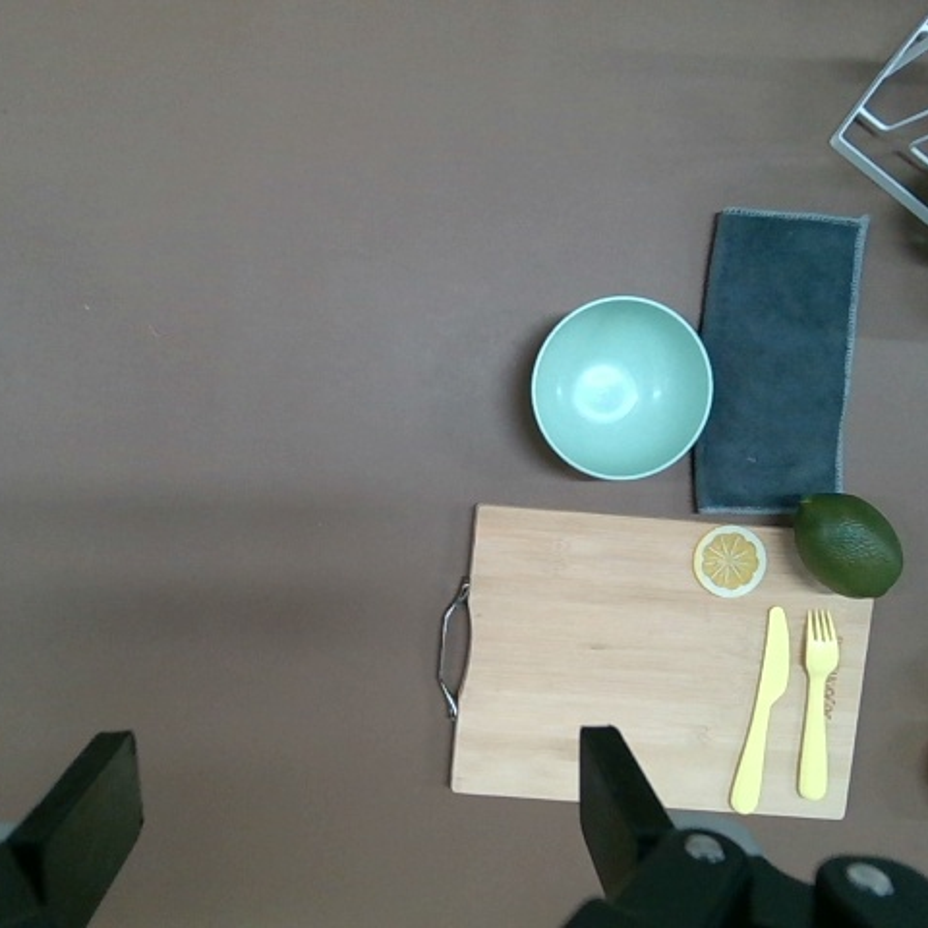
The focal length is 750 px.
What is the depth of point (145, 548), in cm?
59.3
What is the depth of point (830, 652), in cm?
59.3
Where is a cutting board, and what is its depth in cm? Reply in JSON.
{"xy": [596, 629], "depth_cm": 59.3}
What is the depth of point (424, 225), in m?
0.58
